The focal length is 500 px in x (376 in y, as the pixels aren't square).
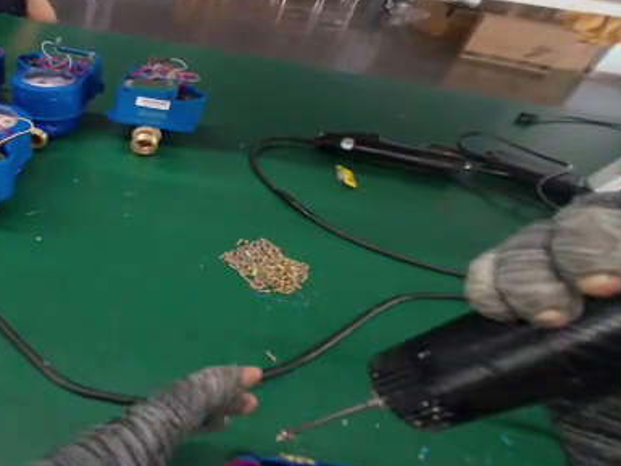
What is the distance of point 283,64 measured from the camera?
187.7cm

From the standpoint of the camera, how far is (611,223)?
165mm

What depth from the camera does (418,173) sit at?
0.735 meters

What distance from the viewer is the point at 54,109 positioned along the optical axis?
1.697 ft

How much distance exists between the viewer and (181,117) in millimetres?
591
